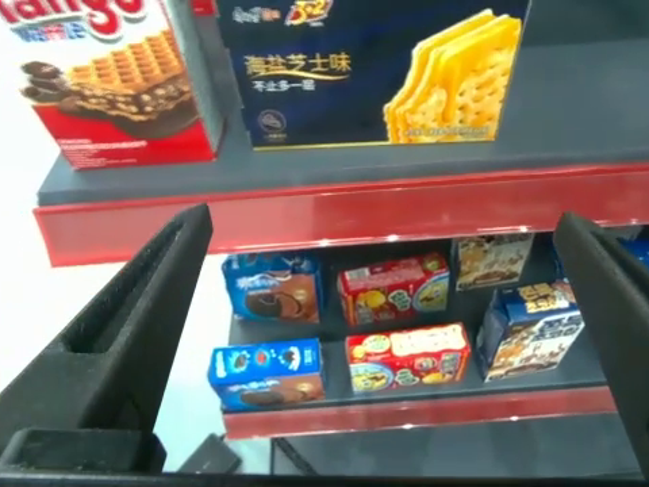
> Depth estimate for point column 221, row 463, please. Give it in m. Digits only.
1.021
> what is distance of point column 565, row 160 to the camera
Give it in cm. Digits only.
26.9
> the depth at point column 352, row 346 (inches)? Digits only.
21.7
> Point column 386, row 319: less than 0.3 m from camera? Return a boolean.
false
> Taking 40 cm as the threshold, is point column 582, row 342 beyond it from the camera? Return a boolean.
true
